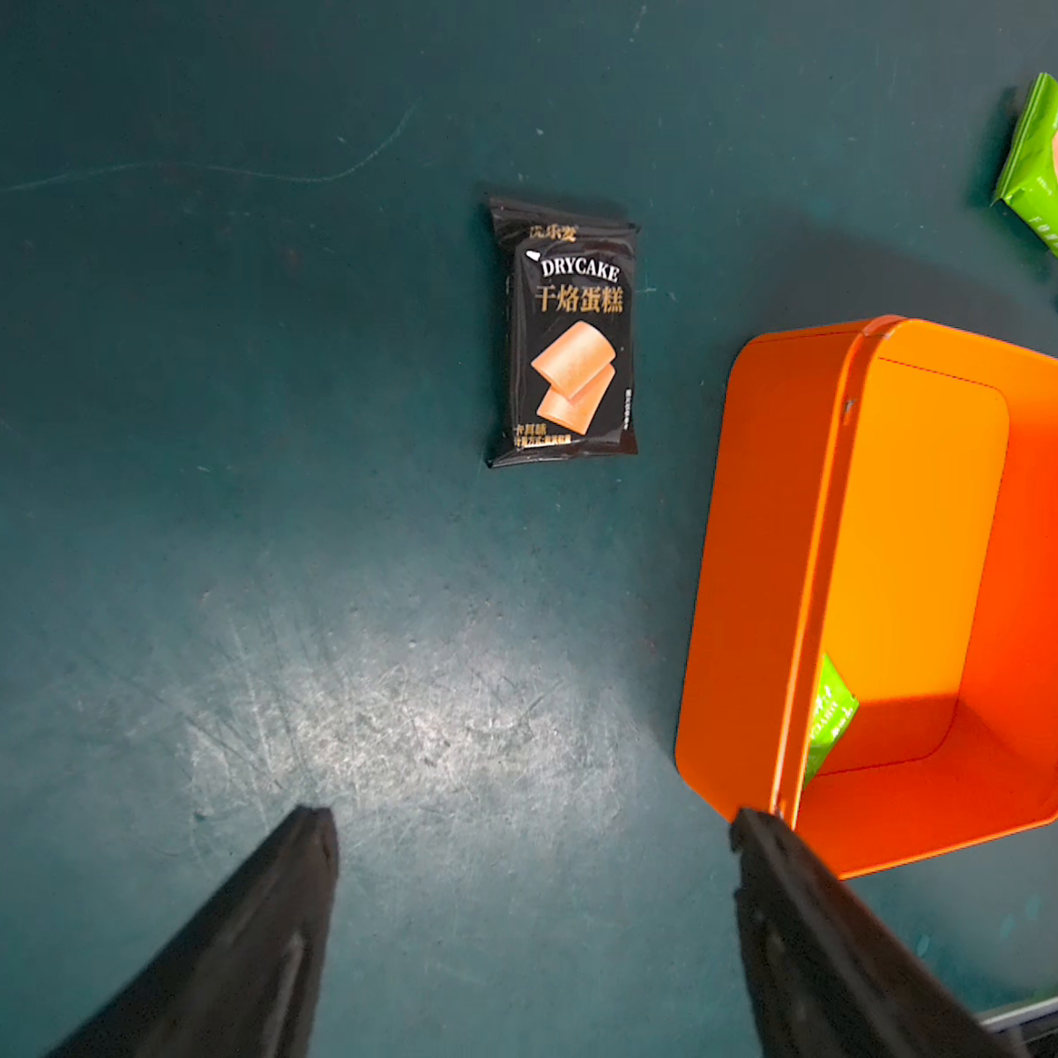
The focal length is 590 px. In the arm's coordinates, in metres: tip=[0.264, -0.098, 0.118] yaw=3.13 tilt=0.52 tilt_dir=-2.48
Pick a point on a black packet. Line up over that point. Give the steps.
Black packet: pixel (567, 340)
Spot straight below the gripper: (402, 635)
Offset right in the picture ≈ 0.050 m
Offset up in the picture ≈ 0.087 m
Picture right, in the arm's axes = (cos(yaw), sin(yaw)) = (cos(3.13), sin(3.13)) = (-1.000, 0.012)
Picture up, in the arm's axes = (-sin(yaw), cos(yaw)) = (-0.012, -1.000)
Move = offset right · picture right + offset up · picture up = 0.050 · (-1.000, 0.012) + 0.087 · (-0.012, -1.000) = (-0.051, -0.086) m
Target = tip + move = (0.264, -0.098) + (-0.051, -0.086) = (0.213, -0.184) m
Length of the move = √((-0.051)² + (-0.086)²) = 0.100 m
Lined up before the move (within 0.02 m)? 0.100 ≥ 0.02, so no
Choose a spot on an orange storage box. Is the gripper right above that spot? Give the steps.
Orange storage box: pixel (917, 550)
Spot straight below the gripper: (402, 635)
Offset right in the picture ≈ 0.243 m
Offset up in the picture ≈ 0.006 m
Picture right, in the arm's axes = (cos(yaw), sin(yaw)) = (cos(3.13), sin(3.13)) = (-1.000, 0.012)
Picture up, in the arm's axes = (-sin(yaw), cos(yaw)) = (-0.012, -1.000)
Move = offset right · picture right + offset up · picture up = 0.243 · (-1.000, 0.012) + 0.006 · (-0.012, -1.000) = (-0.243, -0.003) m
Target = tip + move = (0.264, -0.098) + (-0.243, -0.003) = (0.021, -0.101) m
Length of the move = √((-0.243)² + (-0.003)²) = 0.243 m
Lined up (within 0.02 m)? 0.243 ≥ 0.02, so no
